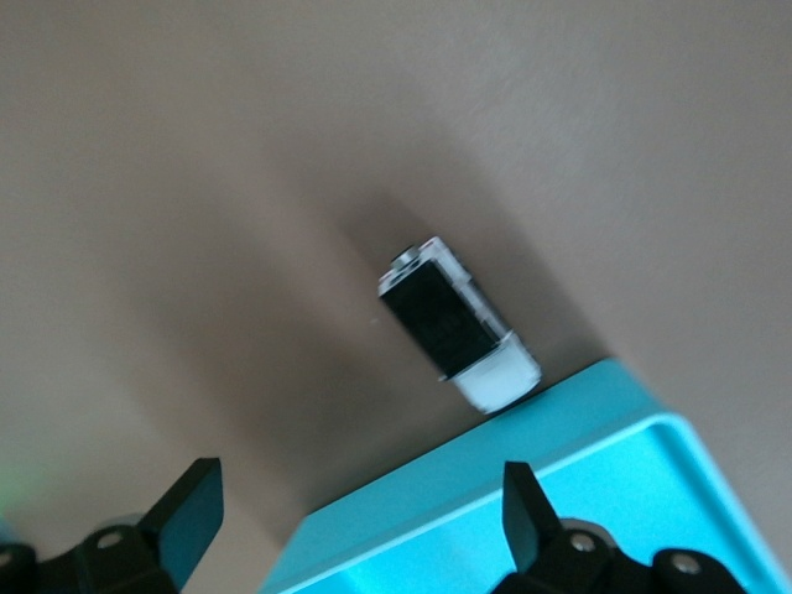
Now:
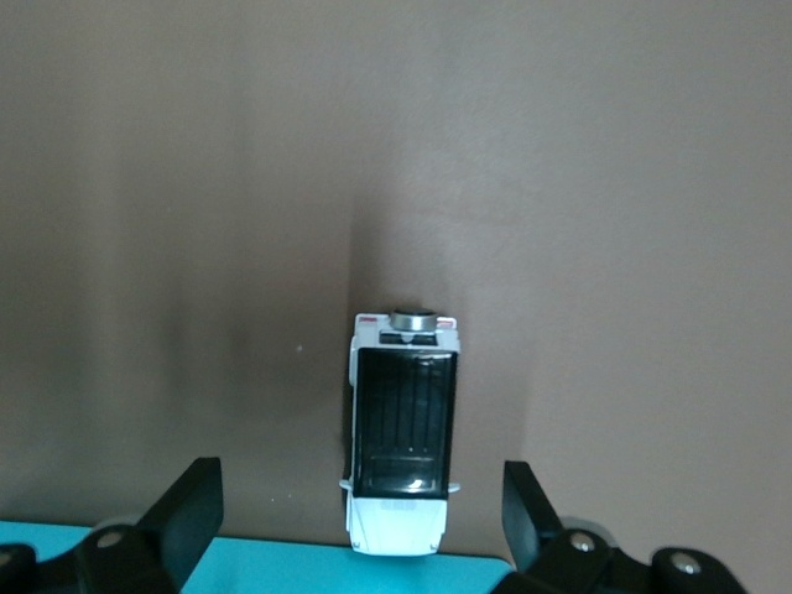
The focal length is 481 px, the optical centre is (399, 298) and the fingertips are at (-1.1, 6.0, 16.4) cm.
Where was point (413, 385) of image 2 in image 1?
[424, 295]
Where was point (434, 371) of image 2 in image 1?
[430, 276]
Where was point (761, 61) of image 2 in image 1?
out of view
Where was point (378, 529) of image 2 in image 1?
[488, 391]
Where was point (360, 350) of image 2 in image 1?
[381, 299]
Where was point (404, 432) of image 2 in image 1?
[444, 322]
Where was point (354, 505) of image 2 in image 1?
[457, 386]
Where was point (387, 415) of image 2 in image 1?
[425, 321]
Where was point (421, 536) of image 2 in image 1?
[518, 378]
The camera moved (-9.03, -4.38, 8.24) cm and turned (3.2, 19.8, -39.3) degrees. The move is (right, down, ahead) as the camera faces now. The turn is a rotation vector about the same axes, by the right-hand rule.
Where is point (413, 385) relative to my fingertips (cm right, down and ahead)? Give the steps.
Same point in image 1: (424, 295)
Lens distortion: small
Corrected for the turn = (424, 295) rotated by (-3.2, -19.8, 39.3) degrees = (254, 281)
Disparity in x = 254 − 413 = -159 px
Pixels from centre = 254 − 399 = -145 px
Depth = (focal length × move right − pixels from centre × move ahead) / disparity = (481 × (-9.03) − (-145) × 8.24) / (-159) = (-4343.43 − (-1194.8)) / (-159) = -3148.63 / (-159) = 19.8 cm
Right of the camera = (x − centre x) × depth / focal length = (413 − 399) × 19.8 / 481 = 0.6 cm
Down from the camera = (y − centre y) × depth / focal length = (385 − 298) × 19.8 / 481 = 3.6 cm
Offset = (right, down, depth) − fingertips = (0.6, 3.6, 19.8) − (-1.1, 6.0, 16.4) = (1.7, -2.4, 3.4) cm
Would the fingertips close on that exact spot? no
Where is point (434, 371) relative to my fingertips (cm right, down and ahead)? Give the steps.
Same point in image 1: (430, 276)
Lens distortion: small
Corrected for the turn = (430, 276) rotated by (-3.2, -19.8, 39.3) degrees = (272, 270)
Disparity in x = 272 − 434 = -162 px
Pixels from centre = 272 − 399 = -127 px
Depth = (focal length × move right − pixels from centre × move ahead) / disparity = (481 × (-9.03) − (-127) × 8.24) / (-162) = (-4343.43 − (-1046.48)) / (-162) = -3296.95 / (-162) = 20.4 cm
Right of the camera = (x − centre x) × depth / focal length = (434 − 399) × 20.4 / 481 = 1.5 cm
Down from the camera = (y − centre y) × depth / focal length = (371 − 298) × 20.4 / 481 = 3.1 cm
Offset = (right, down, depth) − fingertips = (1.5, 3.1, 20.4) − (-1.1, 6.0, 16.4) = (2.6, -2.9, 4.0) cm
Would the fingertips close on that exact spot? no
